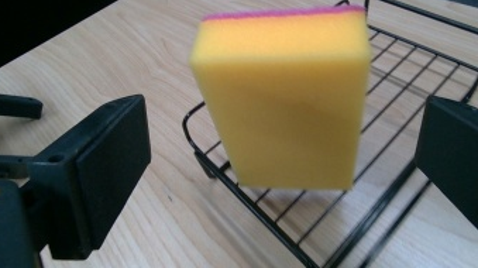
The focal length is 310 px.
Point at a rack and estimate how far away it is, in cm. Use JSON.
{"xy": [329, 236], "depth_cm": 20.2}
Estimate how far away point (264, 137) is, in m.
0.150
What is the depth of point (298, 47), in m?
0.112
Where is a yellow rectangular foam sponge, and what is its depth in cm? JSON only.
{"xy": [279, 61], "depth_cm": 11.4}
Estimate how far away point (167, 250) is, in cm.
21.3
